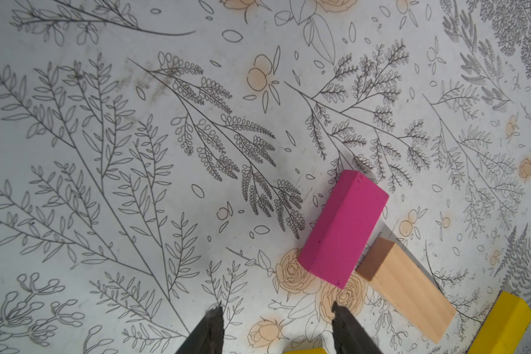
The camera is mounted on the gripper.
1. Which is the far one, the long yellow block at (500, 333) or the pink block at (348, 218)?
The long yellow block.
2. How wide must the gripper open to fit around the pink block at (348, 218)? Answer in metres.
My estimate is 0.031 m.
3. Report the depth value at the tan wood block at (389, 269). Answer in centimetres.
Maybe 13.9 cm.
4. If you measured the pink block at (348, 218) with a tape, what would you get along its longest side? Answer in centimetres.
close to 6.0 cm
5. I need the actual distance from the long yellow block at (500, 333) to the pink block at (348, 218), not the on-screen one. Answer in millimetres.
Somewhere around 202 mm.
